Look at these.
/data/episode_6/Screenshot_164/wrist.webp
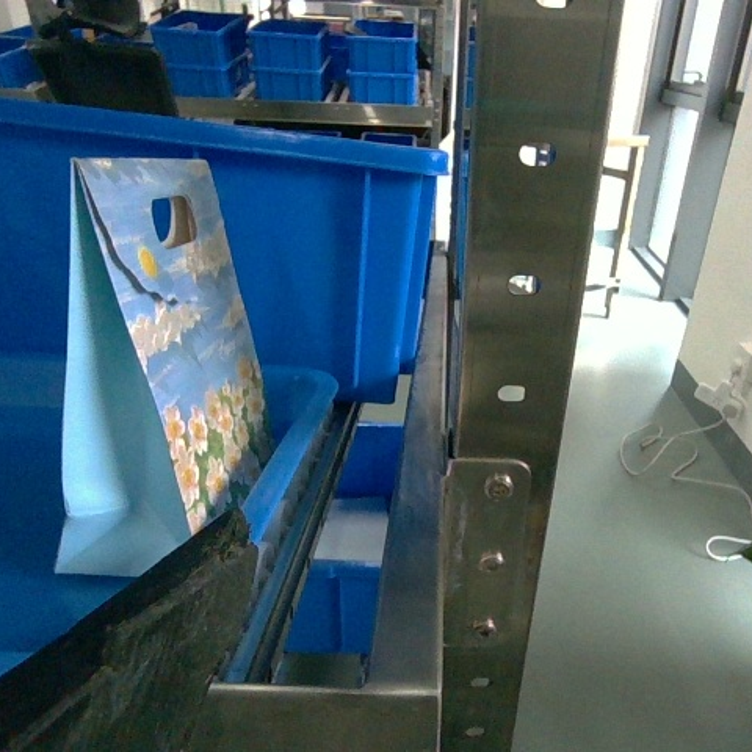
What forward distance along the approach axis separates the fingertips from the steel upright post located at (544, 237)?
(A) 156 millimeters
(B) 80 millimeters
A
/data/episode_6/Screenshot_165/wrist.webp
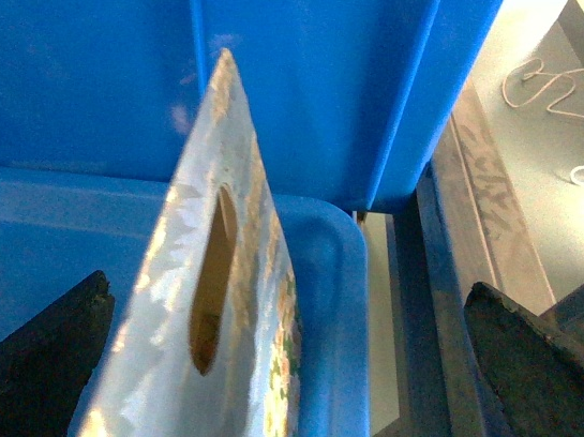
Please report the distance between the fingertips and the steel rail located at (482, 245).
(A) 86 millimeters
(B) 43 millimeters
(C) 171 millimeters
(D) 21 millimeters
C
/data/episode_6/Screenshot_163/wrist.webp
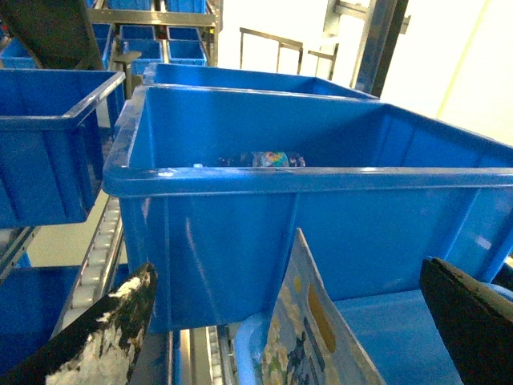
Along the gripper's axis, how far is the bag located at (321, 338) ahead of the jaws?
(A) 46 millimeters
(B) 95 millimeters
A
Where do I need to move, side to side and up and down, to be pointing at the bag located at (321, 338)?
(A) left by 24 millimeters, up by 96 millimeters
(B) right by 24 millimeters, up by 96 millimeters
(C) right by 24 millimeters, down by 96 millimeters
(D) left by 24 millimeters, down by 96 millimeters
C
